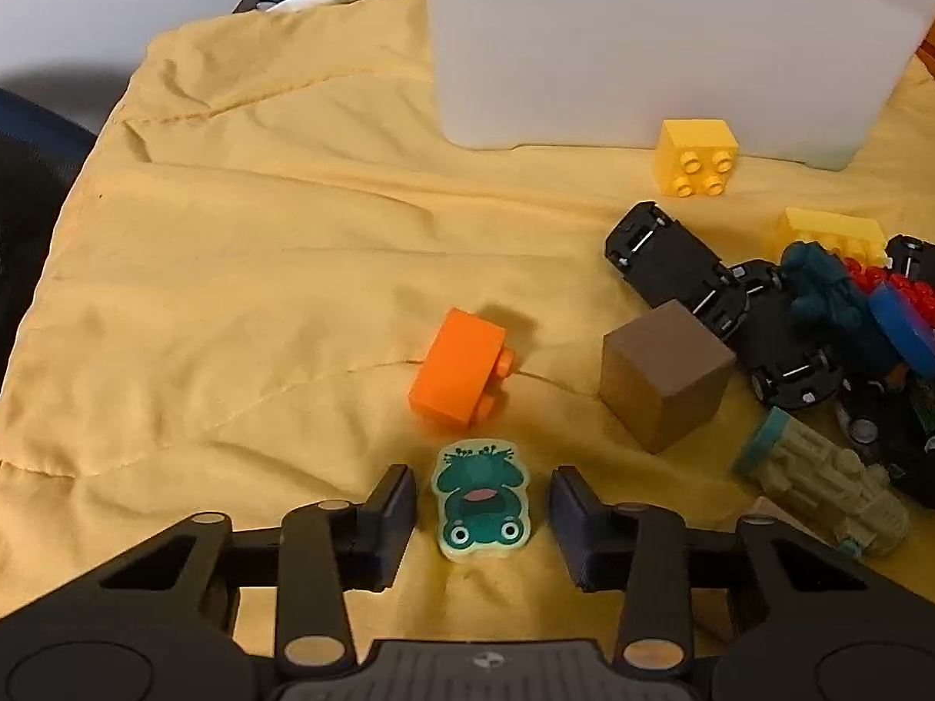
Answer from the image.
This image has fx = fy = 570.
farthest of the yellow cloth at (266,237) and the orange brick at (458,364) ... The yellow cloth
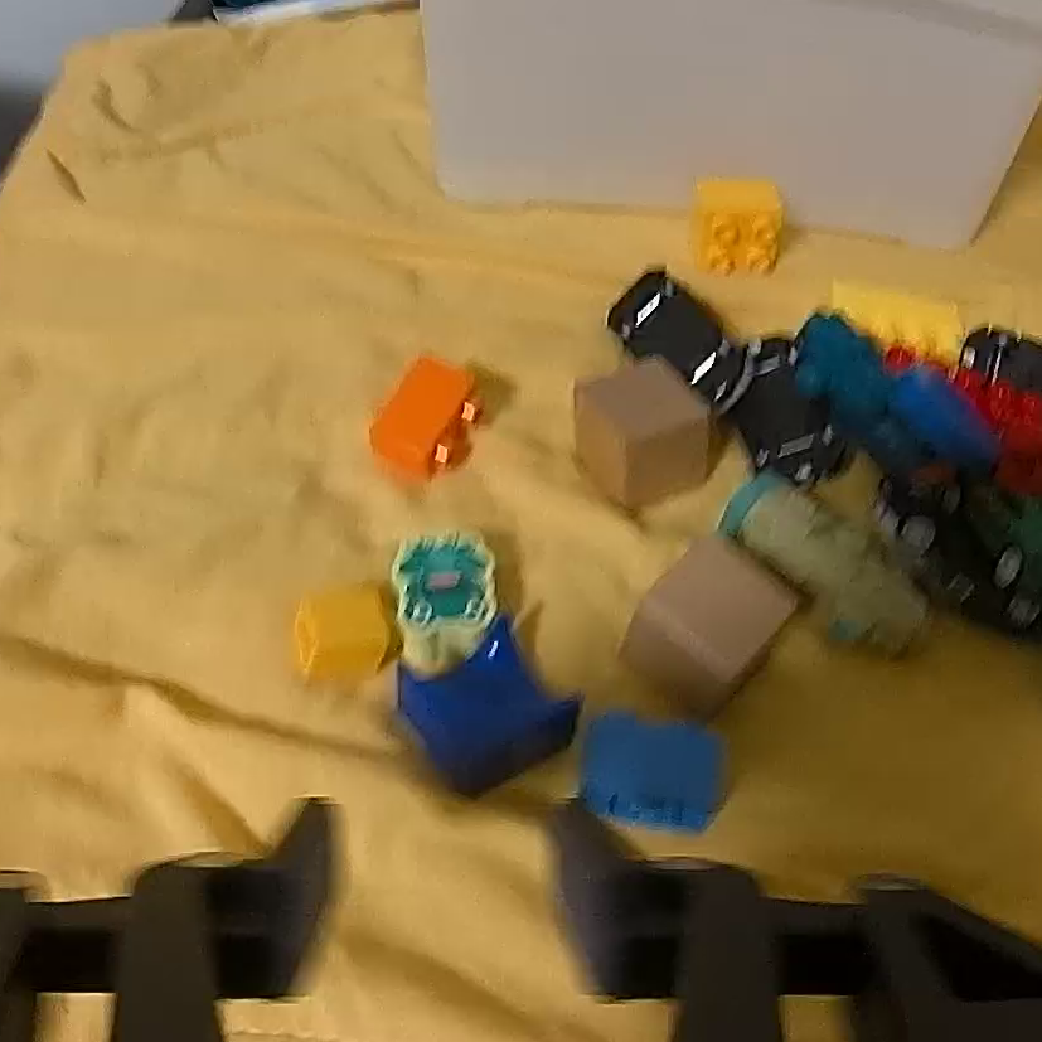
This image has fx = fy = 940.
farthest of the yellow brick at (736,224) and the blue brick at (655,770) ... The yellow brick
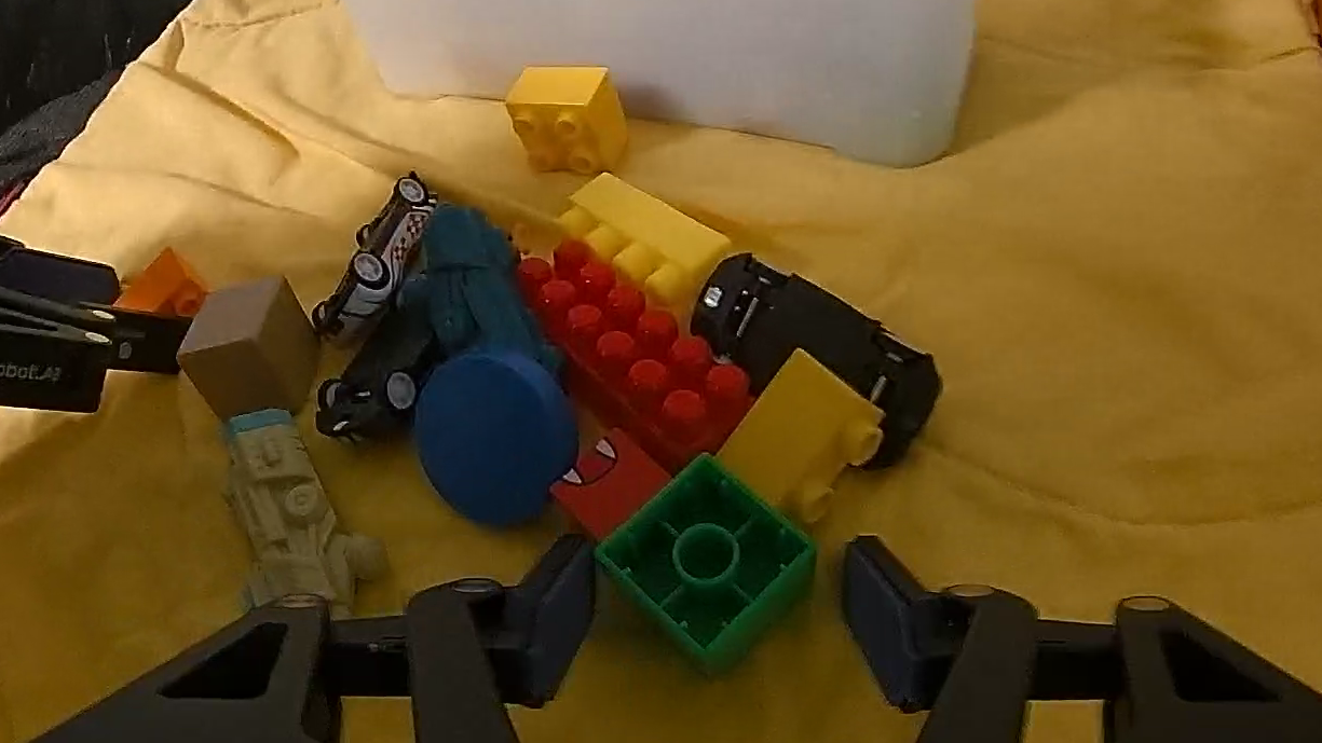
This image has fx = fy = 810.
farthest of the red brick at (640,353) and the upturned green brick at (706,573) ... The red brick
